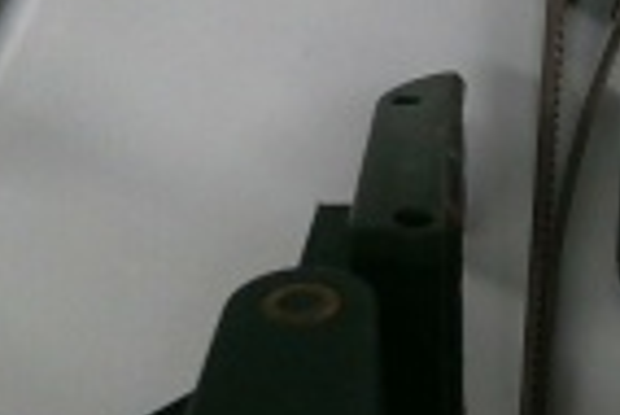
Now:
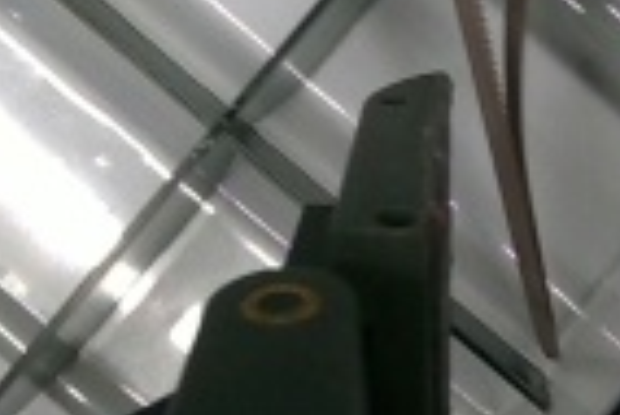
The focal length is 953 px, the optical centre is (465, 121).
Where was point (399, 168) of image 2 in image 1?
on the gripper
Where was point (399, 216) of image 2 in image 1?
on the gripper
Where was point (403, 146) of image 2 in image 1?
on the gripper
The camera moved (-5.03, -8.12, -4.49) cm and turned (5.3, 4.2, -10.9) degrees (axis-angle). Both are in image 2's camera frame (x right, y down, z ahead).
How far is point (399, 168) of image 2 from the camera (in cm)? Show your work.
In image 1: it moves with the camera, so can't triangulate
Depth by eye ~ 8.2 cm
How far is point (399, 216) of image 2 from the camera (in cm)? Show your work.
In image 1: it moves with the camera, so can't triangulate
Depth by eye ~ 7.5 cm
